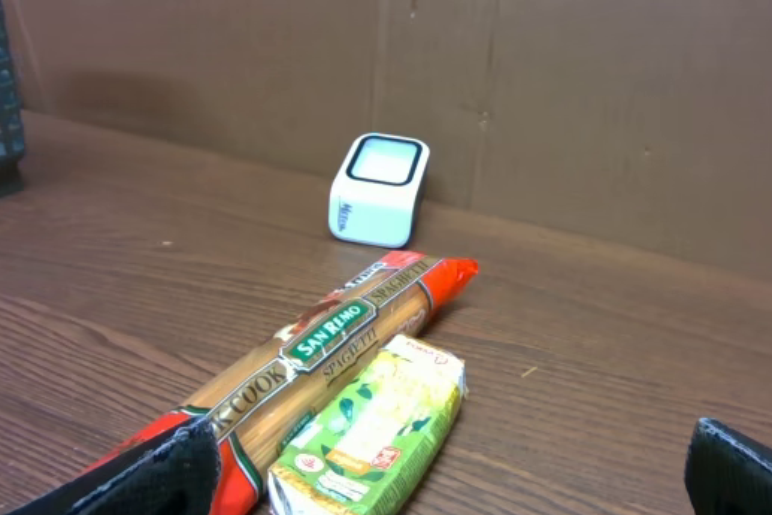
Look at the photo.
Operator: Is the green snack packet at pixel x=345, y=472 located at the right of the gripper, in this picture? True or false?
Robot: False
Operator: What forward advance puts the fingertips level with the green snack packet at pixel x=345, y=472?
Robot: 4.2 inches
